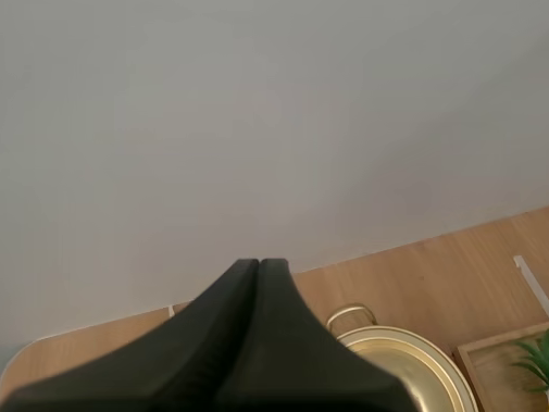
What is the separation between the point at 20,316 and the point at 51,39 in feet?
1.267

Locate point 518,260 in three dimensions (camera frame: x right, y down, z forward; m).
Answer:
(0.315, 0.071, 0.524)

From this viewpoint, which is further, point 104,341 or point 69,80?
point 104,341

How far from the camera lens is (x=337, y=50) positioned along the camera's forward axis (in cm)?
30.2

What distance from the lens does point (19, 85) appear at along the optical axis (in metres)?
0.282

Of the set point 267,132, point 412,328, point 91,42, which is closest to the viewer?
point 91,42

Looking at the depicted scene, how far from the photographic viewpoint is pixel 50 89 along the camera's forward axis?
288mm

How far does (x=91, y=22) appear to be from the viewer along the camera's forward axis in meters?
0.256

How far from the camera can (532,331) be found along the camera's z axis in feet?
1.481

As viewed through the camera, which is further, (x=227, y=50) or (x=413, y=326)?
(x=413, y=326)

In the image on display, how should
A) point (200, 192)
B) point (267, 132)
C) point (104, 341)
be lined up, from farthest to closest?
point (104, 341) > point (200, 192) > point (267, 132)

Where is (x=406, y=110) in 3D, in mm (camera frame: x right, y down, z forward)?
(117, -85, 363)

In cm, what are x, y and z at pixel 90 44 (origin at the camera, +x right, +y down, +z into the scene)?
(-11.4, -10.1, 26.7)

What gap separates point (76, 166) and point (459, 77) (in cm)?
32.3

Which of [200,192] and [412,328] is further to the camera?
[412,328]

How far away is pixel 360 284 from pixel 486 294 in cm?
15.6

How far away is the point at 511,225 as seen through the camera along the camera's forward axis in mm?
554

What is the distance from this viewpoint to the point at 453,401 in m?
0.389

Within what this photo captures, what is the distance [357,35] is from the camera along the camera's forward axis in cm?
29.3

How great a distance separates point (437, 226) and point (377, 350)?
7.94 inches

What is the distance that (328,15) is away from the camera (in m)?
0.278

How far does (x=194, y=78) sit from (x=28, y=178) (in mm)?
161

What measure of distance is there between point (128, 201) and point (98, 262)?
0.353 feet
